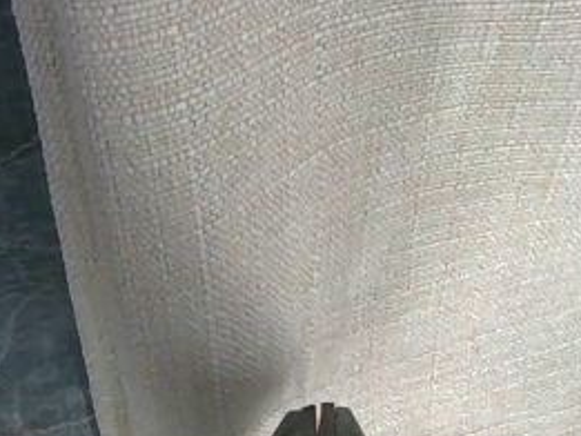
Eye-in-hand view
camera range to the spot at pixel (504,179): 15 cm.
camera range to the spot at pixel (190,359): 14 cm.
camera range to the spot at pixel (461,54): 14 cm.
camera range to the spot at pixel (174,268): 13 cm.
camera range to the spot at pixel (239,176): 13 cm.
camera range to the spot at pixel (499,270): 16 cm.
